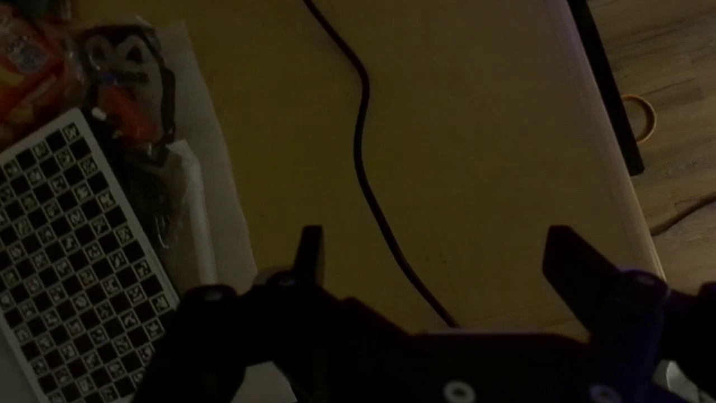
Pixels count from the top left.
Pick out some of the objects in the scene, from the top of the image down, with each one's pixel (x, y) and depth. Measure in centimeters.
1. red snack bag: [27, 59]; 44.6 cm
2. clear plastic bag: [41, 76]; 44.5 cm
3. orange ring: [650, 116]; 113.8 cm
4. white paper sheet: [197, 122]; 45.4 cm
5. black and white checkerboard: [86, 298]; 43.1 cm

